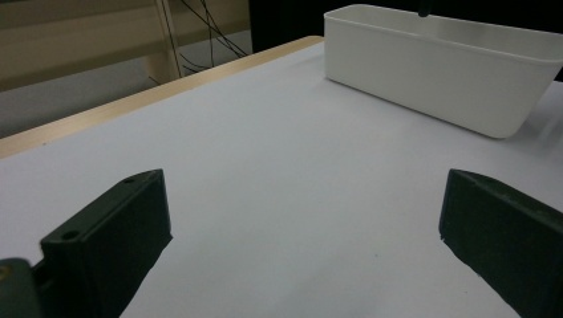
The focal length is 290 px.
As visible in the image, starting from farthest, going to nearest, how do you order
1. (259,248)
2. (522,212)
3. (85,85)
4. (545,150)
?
(85,85) > (545,150) > (259,248) > (522,212)

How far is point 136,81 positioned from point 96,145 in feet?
6.545

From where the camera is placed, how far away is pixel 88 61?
1411mm

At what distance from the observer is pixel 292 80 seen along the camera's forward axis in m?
0.472

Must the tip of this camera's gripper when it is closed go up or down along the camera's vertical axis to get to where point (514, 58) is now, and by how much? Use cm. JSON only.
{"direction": "up", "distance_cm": 10.5}

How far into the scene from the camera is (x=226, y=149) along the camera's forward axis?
329mm

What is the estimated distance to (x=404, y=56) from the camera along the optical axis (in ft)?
1.154

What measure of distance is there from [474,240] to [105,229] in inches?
3.76

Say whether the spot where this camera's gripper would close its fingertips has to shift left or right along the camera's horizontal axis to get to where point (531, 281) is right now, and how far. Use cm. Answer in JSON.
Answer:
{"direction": "right", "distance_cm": 4.7}

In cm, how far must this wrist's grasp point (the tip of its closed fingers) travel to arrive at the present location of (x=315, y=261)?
12.7

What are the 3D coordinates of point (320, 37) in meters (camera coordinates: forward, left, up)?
(0.673, -0.092, 0.285)

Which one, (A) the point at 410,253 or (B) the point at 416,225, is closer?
(A) the point at 410,253

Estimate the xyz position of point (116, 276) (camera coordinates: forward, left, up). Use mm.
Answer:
(66, 38, -27)

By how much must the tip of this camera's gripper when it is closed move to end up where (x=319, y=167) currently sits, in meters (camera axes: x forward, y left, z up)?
(0.188, -0.030, -0.001)

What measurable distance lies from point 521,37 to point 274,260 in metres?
0.378

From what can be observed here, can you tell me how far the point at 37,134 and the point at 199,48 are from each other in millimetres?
1866

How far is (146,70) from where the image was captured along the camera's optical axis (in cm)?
214.2

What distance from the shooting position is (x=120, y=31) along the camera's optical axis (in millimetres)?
1434

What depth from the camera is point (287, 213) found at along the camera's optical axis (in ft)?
0.833

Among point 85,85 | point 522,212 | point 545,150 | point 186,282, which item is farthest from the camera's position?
point 85,85

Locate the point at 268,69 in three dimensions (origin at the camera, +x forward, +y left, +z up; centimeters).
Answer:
(50.6, 2.2, 15.8)

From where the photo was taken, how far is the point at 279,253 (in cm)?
22.3

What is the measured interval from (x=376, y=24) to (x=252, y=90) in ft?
0.729

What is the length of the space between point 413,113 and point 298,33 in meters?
1.210

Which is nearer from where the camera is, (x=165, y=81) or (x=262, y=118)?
(x=262, y=118)

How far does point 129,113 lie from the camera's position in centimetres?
39.4
